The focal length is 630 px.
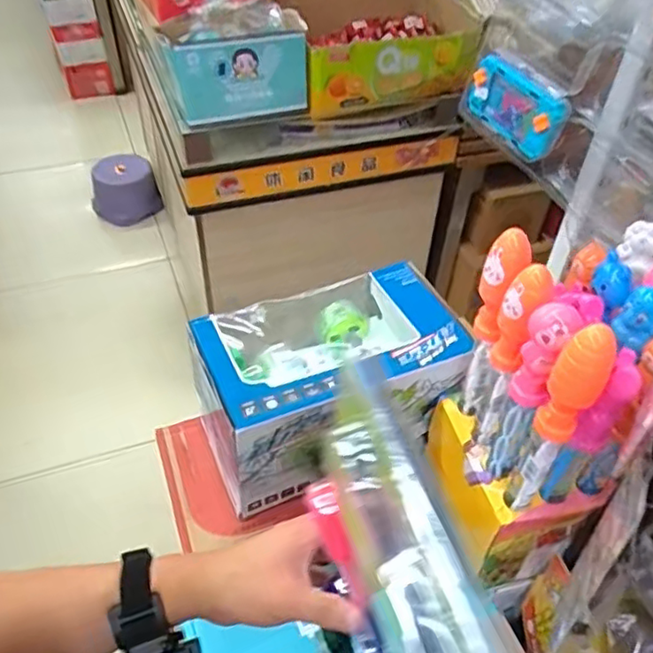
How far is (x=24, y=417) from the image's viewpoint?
1.816 m

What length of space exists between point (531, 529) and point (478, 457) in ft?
0.272

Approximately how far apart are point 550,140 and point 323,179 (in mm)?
903

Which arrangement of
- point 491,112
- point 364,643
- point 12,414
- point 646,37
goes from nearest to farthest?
point 364,643
point 646,37
point 491,112
point 12,414

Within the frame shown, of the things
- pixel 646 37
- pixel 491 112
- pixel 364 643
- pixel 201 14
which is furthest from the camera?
pixel 201 14

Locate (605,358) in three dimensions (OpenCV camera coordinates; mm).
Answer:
(201, 23, 451)

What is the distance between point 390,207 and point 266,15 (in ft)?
1.727

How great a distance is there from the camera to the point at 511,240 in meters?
0.535

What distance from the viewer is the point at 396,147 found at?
1.548 m

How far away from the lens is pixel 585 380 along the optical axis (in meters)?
0.468

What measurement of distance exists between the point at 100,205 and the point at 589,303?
7.410 ft

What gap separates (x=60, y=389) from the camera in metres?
1.855

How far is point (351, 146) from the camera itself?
150.0 cm

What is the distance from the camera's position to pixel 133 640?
1.440 ft

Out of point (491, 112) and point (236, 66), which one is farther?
point (236, 66)

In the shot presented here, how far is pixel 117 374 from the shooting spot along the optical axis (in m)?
1.844

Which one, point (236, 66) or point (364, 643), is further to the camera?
point (236, 66)

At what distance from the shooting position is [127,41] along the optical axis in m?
2.489

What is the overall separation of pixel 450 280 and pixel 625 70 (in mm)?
1389

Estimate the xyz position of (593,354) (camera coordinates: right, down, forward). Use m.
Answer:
(0.192, 0.020, 0.451)

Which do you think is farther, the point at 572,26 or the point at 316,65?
the point at 572,26

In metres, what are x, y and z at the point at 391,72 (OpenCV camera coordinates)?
(0.145, -0.569, 1.403)

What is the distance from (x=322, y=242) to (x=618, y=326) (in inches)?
45.31
